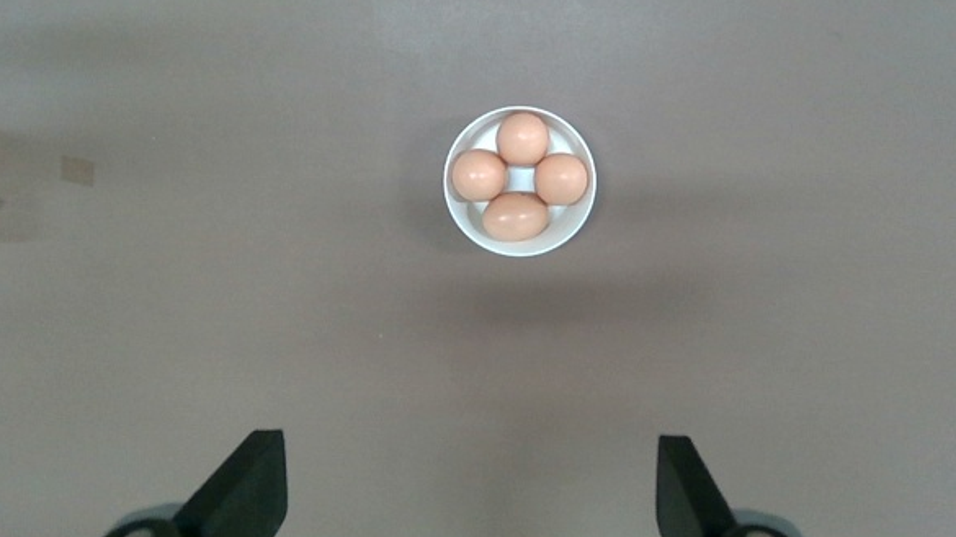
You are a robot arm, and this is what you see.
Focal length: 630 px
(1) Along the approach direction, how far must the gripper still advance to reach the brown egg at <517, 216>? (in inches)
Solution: The brown egg at <517, 216>: 13.6 inches.
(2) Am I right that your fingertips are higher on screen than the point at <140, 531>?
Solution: Yes.
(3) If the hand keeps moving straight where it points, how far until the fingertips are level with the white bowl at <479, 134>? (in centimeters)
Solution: About 36.8 centimeters along the axis.
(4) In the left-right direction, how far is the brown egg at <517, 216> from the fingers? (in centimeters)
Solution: Around 1.3 centimeters to the right.
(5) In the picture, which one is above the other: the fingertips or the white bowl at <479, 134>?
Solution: In the picture, the white bowl at <479, 134> is above the fingertips.
